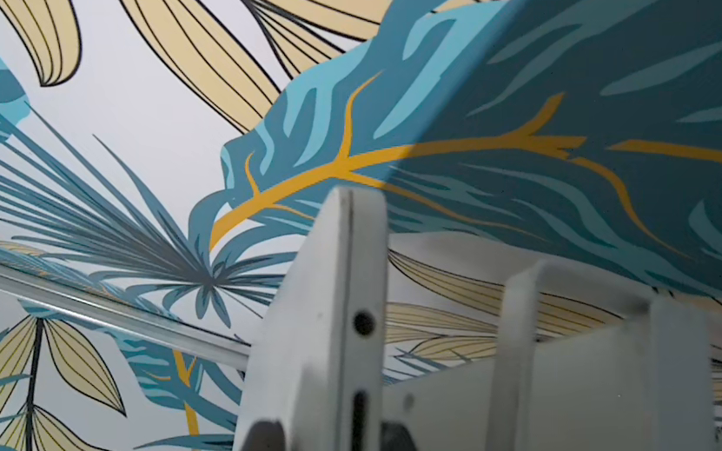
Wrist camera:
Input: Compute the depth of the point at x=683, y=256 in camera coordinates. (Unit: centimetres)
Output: Around 31.1 centimeters.
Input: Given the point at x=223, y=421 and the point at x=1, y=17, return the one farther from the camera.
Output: The point at x=223, y=421.
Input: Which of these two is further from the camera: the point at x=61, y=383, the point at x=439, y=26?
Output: The point at x=61, y=383.
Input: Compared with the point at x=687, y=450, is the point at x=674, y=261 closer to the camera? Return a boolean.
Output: False
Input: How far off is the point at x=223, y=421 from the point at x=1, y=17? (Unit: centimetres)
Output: Around 74.6 centimeters.
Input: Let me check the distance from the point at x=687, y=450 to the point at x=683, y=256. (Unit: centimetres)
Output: Around 22.4 centimeters.
